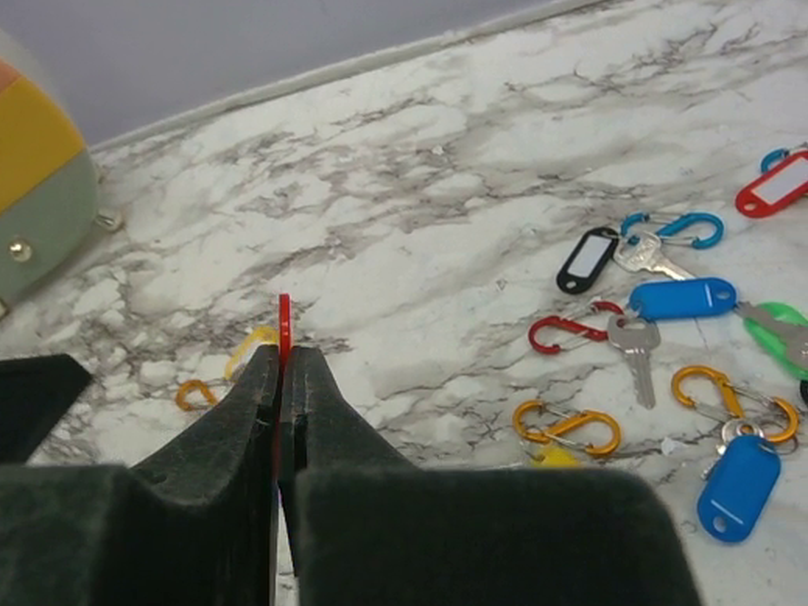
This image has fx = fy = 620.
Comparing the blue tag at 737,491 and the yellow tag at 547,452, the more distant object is the yellow tag.
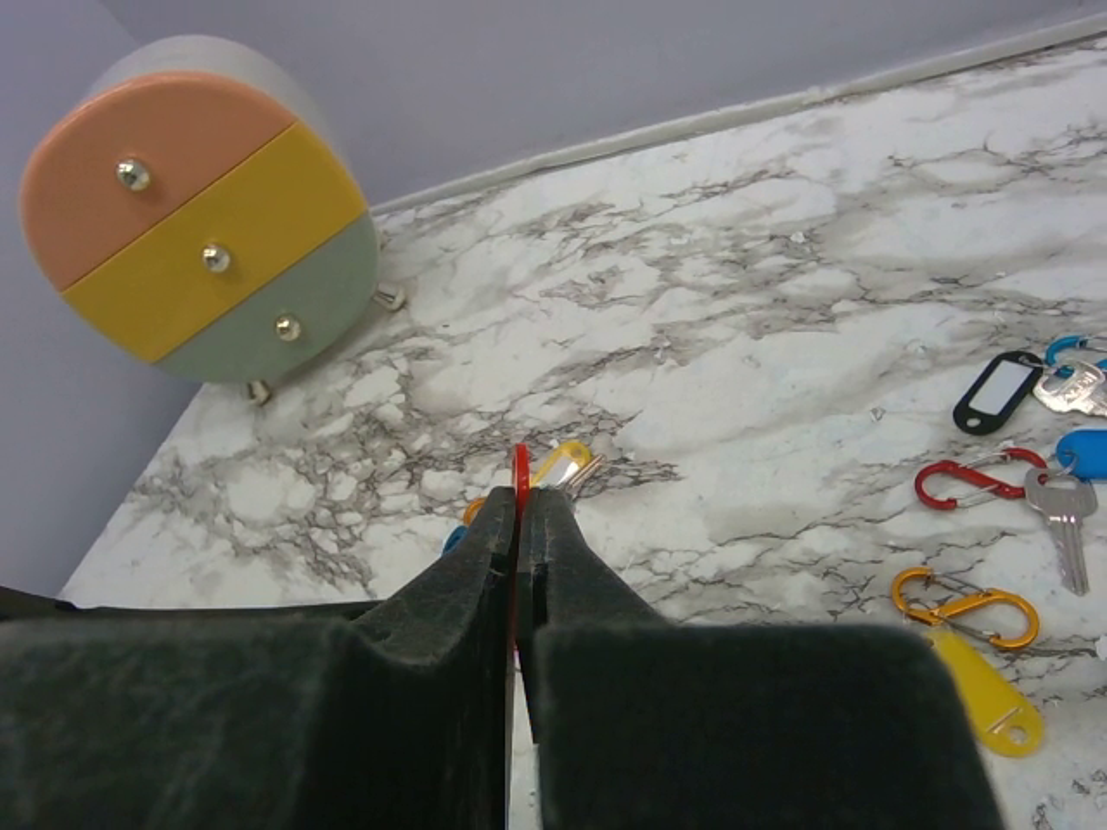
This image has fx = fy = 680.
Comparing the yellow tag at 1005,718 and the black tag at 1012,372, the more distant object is the black tag.
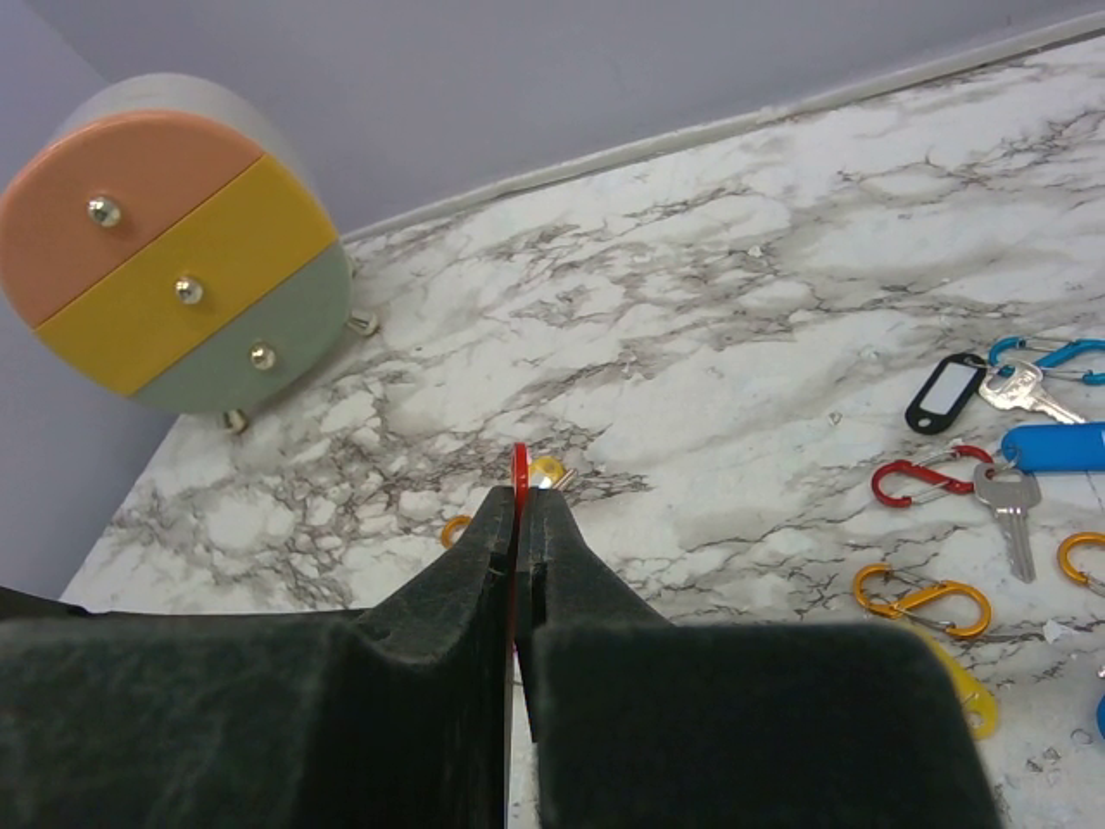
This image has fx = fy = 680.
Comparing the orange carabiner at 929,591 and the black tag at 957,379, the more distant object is the black tag.
